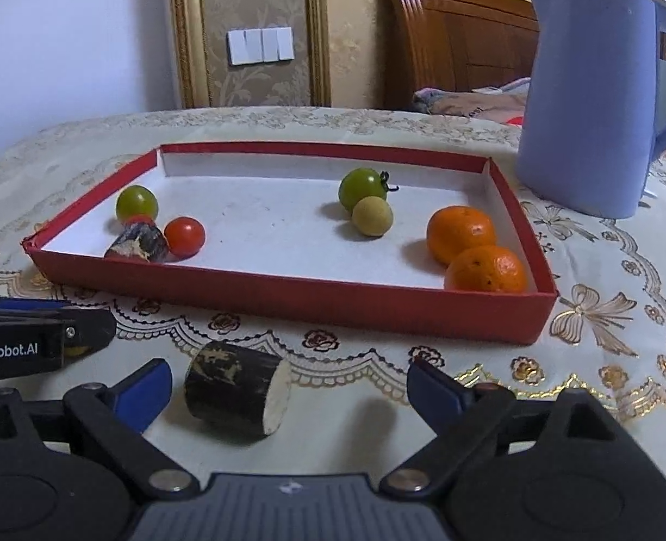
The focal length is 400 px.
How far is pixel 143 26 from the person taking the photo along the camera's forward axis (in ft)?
2.668

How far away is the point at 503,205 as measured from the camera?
0.289 meters

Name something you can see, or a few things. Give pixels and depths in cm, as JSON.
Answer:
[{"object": "tall blue kettle", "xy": [600, 100], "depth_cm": 28.6}]

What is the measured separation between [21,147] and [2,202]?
1.111 ft

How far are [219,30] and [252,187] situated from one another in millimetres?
744

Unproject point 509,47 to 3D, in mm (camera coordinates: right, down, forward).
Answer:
(710, -855, 1301)

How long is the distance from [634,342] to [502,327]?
0.326ft

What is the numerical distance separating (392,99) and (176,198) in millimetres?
1044

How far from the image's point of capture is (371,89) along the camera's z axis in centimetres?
120.0

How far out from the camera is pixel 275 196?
1.112 ft

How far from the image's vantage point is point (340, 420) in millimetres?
165

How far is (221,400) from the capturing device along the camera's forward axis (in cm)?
14.4

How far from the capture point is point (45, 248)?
238mm

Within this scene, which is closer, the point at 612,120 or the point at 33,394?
the point at 33,394

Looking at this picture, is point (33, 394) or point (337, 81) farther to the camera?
point (337, 81)

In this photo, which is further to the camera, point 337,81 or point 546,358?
point 337,81

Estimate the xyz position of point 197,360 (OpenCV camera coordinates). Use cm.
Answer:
(-5.3, 3.6, 15.1)

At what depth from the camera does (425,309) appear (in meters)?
0.191
